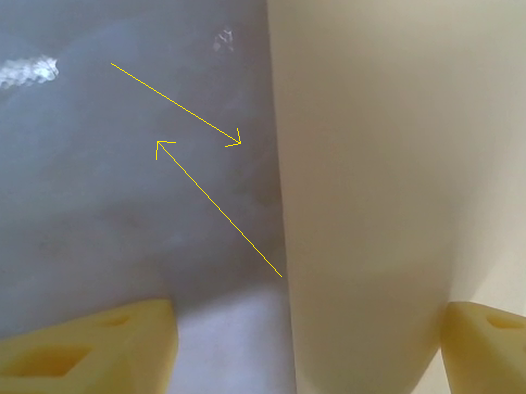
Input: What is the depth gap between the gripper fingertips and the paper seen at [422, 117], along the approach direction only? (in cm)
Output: 2.1cm
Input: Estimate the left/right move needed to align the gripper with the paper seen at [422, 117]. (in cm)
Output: 2.5cm to the right
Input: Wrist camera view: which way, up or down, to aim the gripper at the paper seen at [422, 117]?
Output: up
